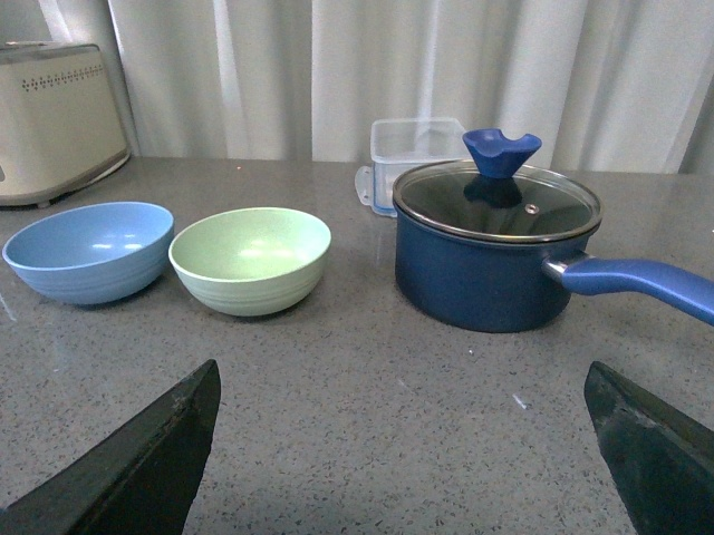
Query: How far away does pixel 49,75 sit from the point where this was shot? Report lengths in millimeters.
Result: 562
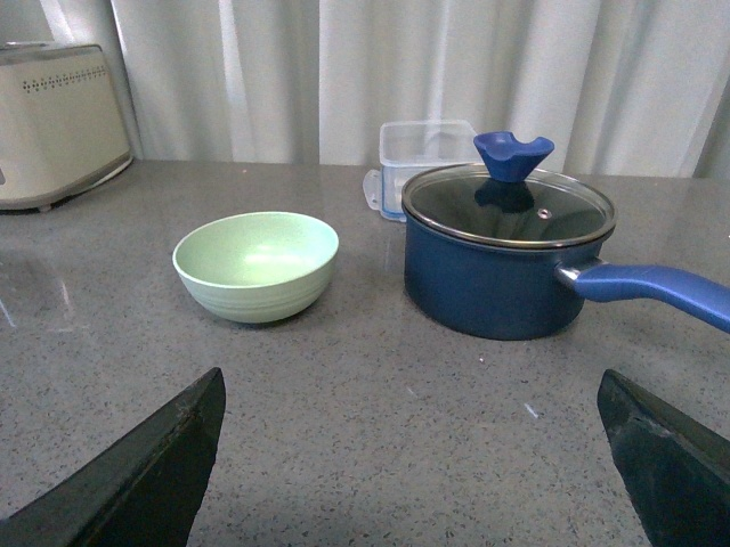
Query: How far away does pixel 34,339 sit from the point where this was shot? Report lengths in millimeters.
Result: 359
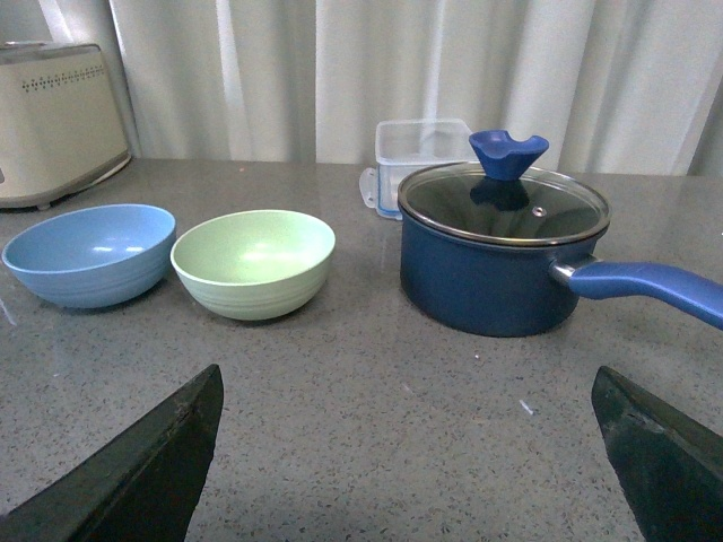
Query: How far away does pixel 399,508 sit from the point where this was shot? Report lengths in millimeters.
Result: 232
